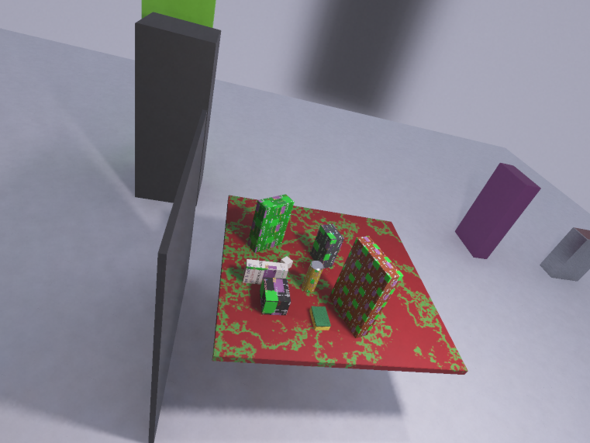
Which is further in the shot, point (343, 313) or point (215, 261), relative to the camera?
point (215, 261)

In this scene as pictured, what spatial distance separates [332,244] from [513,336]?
5.917ft

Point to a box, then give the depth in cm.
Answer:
(364, 285), 122.9 cm

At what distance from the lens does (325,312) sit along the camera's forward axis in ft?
4.348

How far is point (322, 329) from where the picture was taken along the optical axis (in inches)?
50.59

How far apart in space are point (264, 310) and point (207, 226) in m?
1.412

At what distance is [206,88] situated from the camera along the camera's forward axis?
2182 mm

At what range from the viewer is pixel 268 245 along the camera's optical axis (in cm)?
155.7

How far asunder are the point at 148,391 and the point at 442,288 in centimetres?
207.9

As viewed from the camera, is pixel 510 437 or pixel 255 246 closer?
pixel 255 246

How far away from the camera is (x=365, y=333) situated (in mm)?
1311

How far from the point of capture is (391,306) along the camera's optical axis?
4.864 ft

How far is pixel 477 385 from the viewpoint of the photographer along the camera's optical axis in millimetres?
2037

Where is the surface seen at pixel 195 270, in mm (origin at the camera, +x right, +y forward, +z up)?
(-608, 2186, -301)

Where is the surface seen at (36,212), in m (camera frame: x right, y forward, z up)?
(-1.611, 2.232, 0.056)

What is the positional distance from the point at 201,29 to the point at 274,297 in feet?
6.003

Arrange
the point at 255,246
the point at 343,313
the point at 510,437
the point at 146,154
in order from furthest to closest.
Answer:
1. the point at 146,154
2. the point at 510,437
3. the point at 255,246
4. the point at 343,313

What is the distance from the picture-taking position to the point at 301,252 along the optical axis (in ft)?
5.281
